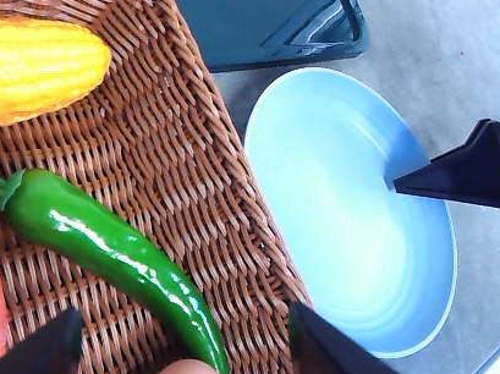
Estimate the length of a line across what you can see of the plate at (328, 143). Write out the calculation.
Physical size: about 20.6 cm
Edge pixels: (297, 70), (423, 346)
Size in pixels = sqrt((423 - 297)^2 + (346 - 70)^2) = 303 px
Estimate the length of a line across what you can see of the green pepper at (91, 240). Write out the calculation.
Physical size: about 12.2 cm
Edge pixels: (9, 182), (219, 332)
Size in pixels = sqrt((219 - 9)^2 + (332 - 182)^2) = 258 px
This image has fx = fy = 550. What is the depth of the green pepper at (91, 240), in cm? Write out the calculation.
Distance from the camera = focal length * physical size / size in pixels = 550 * 12.2 / 258 = 26.0 cm
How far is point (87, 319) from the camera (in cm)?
26.2
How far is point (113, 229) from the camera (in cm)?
24.7
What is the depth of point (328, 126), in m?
0.425
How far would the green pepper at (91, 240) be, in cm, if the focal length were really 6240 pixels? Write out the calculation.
Distance from the camera = focal length * physical size / size in pixels = 6240 * 12.2 / 258 = 295.1 cm
